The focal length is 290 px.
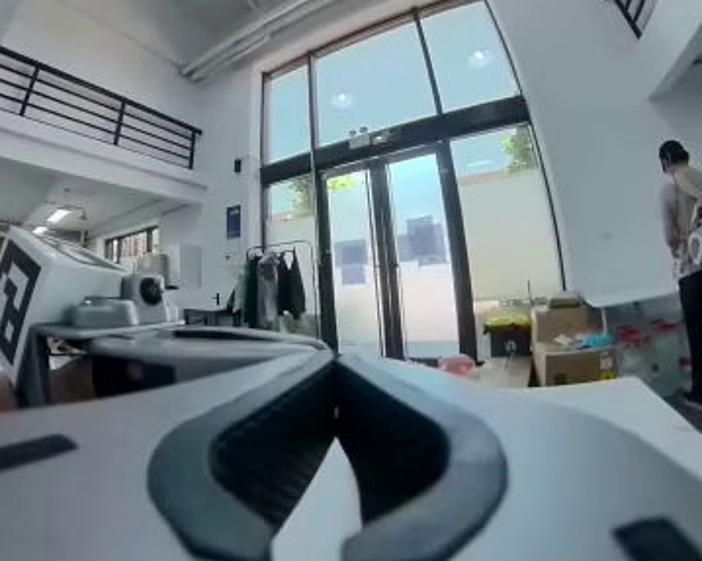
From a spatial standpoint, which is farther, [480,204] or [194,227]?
[194,227]

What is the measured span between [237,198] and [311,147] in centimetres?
121.9

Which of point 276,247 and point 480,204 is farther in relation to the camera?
point 276,247

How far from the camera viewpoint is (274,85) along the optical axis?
3.75 meters

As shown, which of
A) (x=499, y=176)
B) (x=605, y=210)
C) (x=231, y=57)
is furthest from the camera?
(x=231, y=57)

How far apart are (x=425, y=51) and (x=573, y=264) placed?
2788mm

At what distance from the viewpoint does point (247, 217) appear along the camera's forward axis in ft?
11.88

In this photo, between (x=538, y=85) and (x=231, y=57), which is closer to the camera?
(x=538, y=85)

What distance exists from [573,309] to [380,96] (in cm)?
295.5

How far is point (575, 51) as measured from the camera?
185.9 centimetres

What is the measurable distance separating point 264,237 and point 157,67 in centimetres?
313.3

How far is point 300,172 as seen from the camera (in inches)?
139.06

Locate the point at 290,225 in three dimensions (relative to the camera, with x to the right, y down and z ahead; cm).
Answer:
(-77.7, -68.4, 368.3)

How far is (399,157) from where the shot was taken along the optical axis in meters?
3.05

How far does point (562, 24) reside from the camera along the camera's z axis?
6.085 feet

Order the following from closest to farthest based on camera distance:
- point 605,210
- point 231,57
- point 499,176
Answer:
1. point 605,210
2. point 499,176
3. point 231,57

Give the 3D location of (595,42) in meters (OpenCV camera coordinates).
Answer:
(2.364, -2.079, 1.741)

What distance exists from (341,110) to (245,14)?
234.3cm

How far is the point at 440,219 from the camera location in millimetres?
2927

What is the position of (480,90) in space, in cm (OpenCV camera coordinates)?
(140.6, -194.6, 257.4)

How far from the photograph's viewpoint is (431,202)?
2.96m

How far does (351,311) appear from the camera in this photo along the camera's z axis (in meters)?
3.42

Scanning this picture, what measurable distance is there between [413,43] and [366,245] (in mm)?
2538
